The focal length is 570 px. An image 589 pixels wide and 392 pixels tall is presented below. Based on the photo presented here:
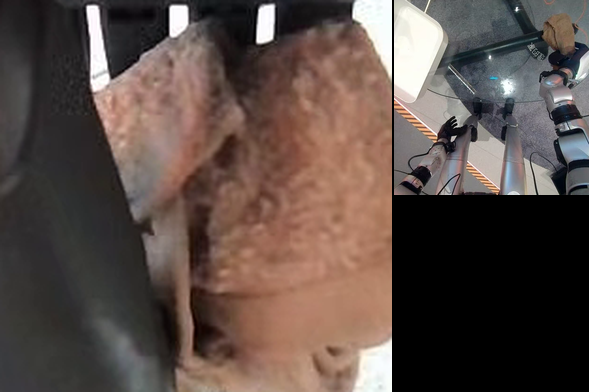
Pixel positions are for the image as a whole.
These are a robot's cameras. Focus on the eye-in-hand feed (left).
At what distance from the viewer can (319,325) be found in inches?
3.59

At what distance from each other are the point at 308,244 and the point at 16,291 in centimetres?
4.5

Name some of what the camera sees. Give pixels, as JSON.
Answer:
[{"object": "cloth", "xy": [302, 202]}]

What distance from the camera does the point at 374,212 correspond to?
8.8 centimetres

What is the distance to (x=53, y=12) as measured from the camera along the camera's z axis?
0.198 feet

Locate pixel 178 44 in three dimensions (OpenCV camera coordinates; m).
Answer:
(-0.003, -0.026, 0.095)

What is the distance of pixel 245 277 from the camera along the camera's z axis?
0.289 ft

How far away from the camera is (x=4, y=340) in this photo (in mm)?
64

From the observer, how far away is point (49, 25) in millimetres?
60

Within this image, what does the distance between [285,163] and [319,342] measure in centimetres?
2.9

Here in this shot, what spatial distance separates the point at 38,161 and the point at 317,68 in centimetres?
4.9

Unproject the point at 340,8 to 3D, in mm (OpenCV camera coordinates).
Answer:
(23, -30, 91)

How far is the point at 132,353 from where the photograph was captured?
7.8 centimetres

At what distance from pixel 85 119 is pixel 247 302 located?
4.1 centimetres

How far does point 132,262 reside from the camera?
78mm
